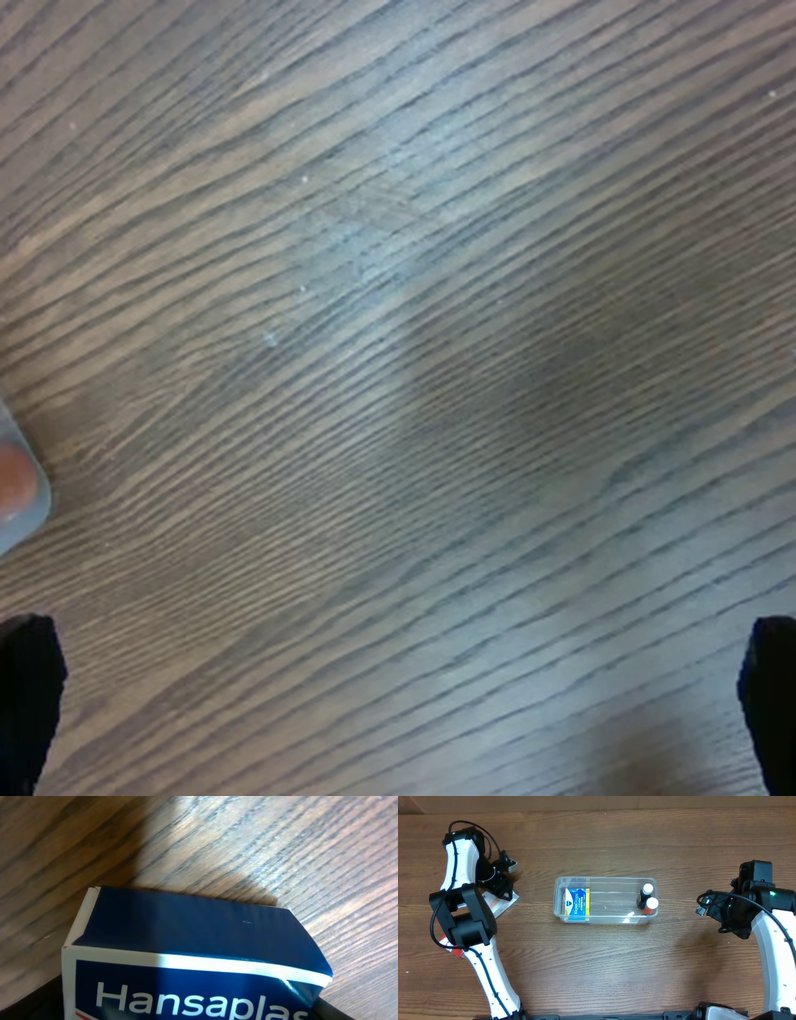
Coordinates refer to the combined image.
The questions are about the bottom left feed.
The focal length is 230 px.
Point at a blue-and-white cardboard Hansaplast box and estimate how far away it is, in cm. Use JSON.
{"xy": [194, 950], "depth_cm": 5.8}
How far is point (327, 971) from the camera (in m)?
0.06
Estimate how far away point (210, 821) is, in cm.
7.6
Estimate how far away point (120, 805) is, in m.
0.07
